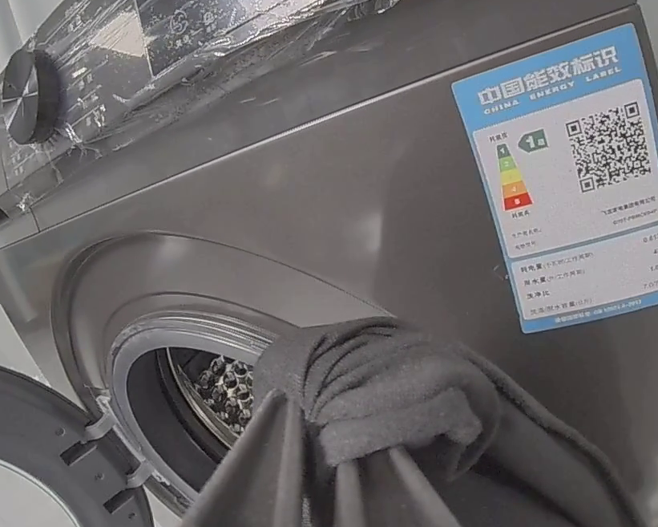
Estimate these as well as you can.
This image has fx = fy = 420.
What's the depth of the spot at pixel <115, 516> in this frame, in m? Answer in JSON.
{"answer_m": 0.412}
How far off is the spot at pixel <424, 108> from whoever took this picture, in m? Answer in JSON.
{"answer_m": 0.142}
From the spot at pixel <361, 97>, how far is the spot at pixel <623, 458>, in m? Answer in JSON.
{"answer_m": 0.229}
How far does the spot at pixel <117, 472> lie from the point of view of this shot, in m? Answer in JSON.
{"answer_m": 0.415}
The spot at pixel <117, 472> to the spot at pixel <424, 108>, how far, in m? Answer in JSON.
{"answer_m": 0.475}
